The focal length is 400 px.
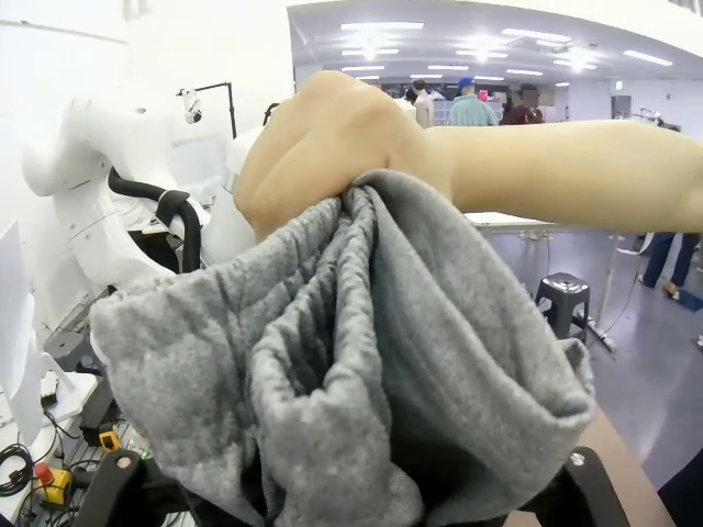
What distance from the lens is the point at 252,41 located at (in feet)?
11.200

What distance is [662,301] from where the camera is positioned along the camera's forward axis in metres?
2.505

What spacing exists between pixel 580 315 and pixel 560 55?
526.0 centimetres

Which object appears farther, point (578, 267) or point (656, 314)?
point (578, 267)

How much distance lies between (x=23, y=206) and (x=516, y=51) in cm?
670.5

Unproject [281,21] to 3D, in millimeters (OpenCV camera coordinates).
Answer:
(-698, -2511, 3360)

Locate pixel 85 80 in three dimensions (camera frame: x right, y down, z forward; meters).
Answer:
(-2.380, -1.728, 2.680)

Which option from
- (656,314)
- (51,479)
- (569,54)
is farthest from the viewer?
(569,54)

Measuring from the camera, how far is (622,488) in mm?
449

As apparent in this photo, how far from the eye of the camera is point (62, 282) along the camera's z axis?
8.452ft

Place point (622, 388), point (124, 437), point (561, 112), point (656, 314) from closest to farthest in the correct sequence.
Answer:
point (124, 437) < point (622, 388) < point (656, 314) < point (561, 112)

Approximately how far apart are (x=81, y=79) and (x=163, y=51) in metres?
1.015

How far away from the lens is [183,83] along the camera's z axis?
349.3 centimetres

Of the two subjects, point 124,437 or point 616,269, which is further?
point 616,269

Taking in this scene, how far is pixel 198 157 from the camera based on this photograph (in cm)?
214.5

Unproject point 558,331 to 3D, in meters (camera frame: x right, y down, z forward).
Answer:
(1.193, 0.327, 2.080)

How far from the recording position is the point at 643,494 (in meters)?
0.423

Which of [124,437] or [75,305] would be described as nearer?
[124,437]

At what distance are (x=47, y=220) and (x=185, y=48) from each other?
2205 millimetres

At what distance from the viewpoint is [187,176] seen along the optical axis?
2.081 metres

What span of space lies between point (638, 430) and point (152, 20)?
16.924 feet

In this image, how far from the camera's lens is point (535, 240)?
3.928m

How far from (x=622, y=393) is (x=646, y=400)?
0.154m
